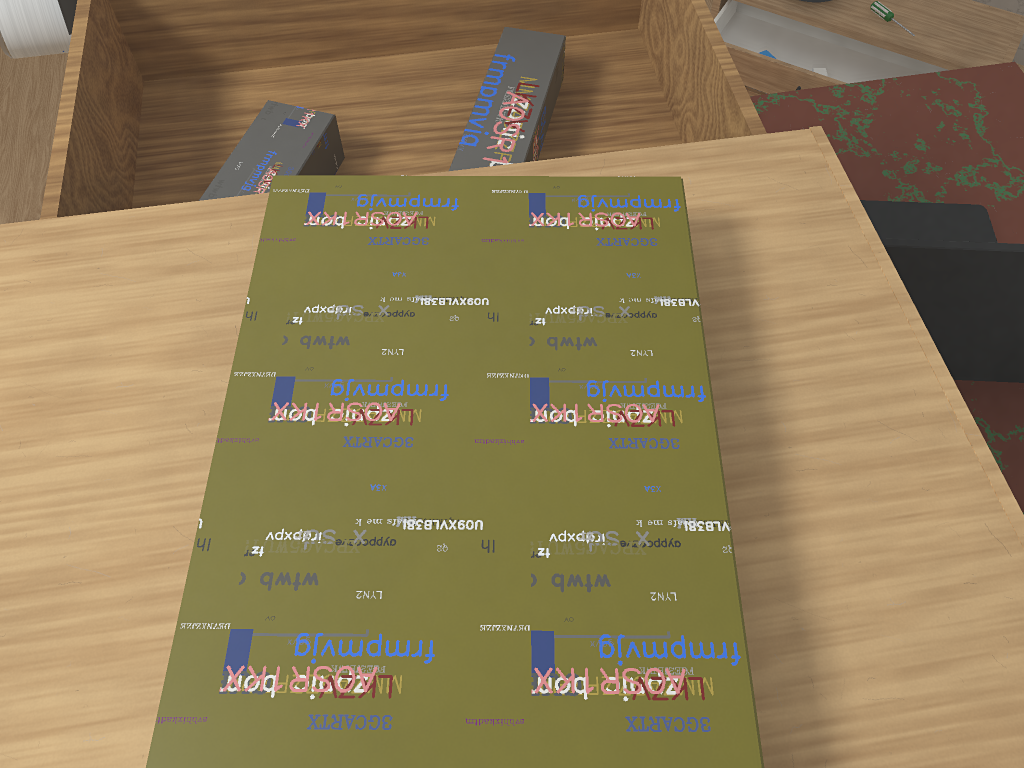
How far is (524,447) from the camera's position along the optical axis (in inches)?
11.38

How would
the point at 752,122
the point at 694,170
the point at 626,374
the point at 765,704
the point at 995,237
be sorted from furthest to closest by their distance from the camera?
1. the point at 995,237
2. the point at 752,122
3. the point at 694,170
4. the point at 626,374
5. the point at 765,704

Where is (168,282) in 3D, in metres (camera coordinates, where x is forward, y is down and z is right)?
(0.369, -0.043, -0.147)

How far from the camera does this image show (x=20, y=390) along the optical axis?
1.116 ft

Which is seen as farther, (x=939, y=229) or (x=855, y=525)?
(x=939, y=229)

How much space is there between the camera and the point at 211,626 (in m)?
0.257

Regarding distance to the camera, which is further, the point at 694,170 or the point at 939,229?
the point at 939,229

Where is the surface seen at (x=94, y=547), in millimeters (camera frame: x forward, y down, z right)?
(305, 58, -148)

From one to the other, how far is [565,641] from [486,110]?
1.236ft

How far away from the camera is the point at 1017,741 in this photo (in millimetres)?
270

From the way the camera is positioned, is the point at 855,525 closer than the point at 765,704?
No

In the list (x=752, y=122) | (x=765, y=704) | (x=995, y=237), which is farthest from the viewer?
(x=995, y=237)

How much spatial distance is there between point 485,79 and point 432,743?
43.1 centimetres

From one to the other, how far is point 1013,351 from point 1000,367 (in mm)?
34

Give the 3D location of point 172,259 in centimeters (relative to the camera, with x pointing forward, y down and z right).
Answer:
(37.6, -5.4, -14.8)

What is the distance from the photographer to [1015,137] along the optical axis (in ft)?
3.548

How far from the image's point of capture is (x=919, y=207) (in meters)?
1.002

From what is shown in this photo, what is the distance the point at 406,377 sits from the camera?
30.4 centimetres

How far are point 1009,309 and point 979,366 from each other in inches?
4.37

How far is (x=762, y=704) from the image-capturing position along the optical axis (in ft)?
0.907

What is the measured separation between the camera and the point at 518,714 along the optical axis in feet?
0.799

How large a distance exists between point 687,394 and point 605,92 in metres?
0.365

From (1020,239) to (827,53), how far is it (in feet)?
3.560
